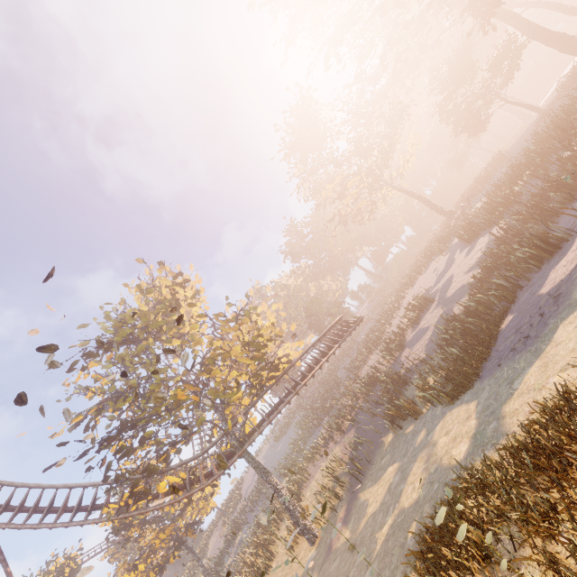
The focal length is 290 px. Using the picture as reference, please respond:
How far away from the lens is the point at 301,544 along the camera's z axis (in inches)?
717

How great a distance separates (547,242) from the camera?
37.1ft

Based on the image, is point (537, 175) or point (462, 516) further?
point (537, 175)

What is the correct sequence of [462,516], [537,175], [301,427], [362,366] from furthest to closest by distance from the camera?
[301,427] → [362,366] → [537,175] → [462,516]

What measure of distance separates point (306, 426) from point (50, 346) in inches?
1517

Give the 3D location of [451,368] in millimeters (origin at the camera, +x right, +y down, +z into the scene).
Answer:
(8324, 4081, 14758)

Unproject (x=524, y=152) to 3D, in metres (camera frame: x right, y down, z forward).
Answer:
(20.46, -11.77, 25.03)

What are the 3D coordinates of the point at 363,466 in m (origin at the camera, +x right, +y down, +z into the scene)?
(4.39, 10.39, 16.83)

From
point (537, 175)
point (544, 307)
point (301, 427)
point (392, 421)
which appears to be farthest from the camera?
point (301, 427)

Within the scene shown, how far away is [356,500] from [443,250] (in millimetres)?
26267

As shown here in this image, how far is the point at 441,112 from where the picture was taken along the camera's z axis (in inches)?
1399

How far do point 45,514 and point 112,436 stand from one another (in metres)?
10.9

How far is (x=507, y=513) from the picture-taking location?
15.4 feet

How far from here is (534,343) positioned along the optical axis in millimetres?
8195

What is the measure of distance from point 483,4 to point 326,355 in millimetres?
32849

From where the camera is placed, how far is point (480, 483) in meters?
5.90

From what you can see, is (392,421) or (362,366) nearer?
(392,421)

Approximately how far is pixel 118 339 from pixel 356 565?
18.0 meters

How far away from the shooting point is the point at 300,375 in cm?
4259

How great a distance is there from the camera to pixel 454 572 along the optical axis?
477 cm

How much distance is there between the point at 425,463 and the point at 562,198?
46.1ft

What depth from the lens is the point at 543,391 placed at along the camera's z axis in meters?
6.35

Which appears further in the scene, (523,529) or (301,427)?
(301,427)
